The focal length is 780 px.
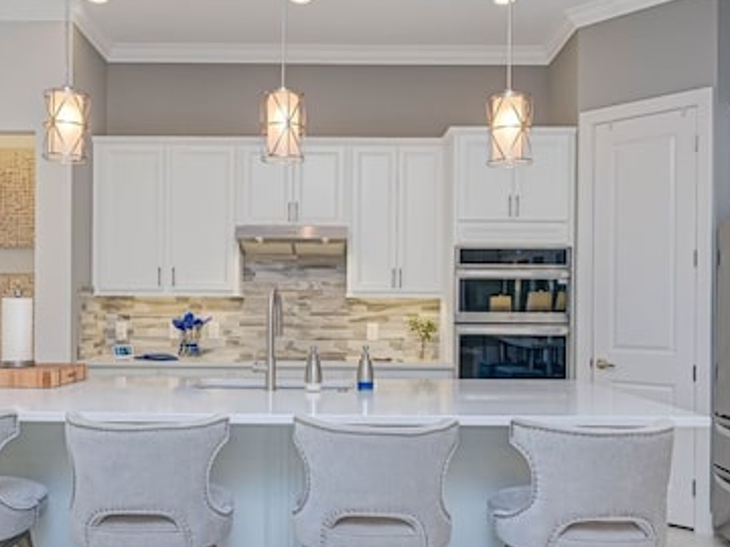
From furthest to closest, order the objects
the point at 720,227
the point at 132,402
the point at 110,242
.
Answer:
the point at 110,242 > the point at 720,227 > the point at 132,402

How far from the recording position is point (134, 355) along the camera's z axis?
522 cm

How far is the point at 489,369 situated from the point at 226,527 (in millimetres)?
2816

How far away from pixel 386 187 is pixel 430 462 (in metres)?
3.27

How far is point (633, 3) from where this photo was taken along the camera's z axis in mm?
4722

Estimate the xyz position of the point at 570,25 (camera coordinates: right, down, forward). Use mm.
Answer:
(1263, -1537, 5060)

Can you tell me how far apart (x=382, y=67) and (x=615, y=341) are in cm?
249

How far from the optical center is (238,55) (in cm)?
550

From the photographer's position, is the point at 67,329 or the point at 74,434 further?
the point at 67,329

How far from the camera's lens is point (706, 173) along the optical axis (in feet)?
14.6

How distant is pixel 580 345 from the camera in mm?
4810

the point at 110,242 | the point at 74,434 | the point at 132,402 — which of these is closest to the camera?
the point at 74,434

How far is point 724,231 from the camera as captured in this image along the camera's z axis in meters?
4.20

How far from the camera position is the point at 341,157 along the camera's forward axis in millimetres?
5191

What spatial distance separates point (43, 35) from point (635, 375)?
13.3 ft

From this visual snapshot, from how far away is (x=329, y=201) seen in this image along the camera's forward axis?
204 inches

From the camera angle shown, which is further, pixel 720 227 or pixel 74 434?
pixel 720 227

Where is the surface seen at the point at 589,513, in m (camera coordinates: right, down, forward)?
(0.61, 0.66, 2.17)

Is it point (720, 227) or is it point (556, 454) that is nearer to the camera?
point (556, 454)

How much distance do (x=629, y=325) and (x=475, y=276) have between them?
92 centimetres

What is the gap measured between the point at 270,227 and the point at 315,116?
0.99 metres

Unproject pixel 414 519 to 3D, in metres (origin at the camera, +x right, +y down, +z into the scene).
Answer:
(0.13, 0.68, 2.14)

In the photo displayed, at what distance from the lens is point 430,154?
17.2ft
